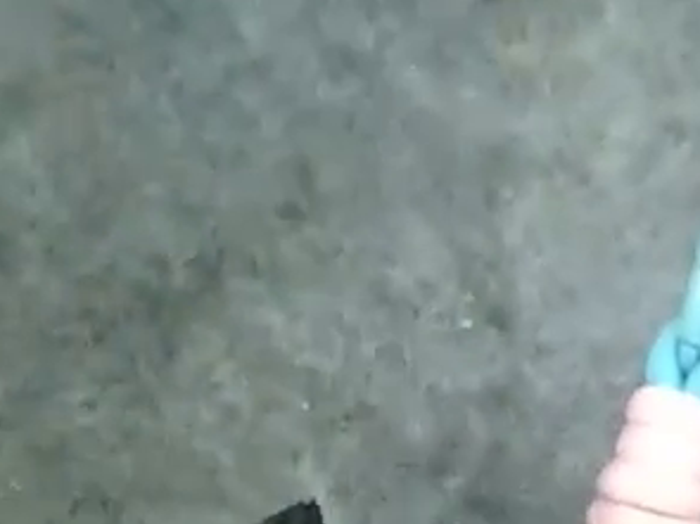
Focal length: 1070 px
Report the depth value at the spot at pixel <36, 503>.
6.3 inches
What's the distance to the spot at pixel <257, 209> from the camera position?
6.0 inches
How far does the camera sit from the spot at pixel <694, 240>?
5.8 inches
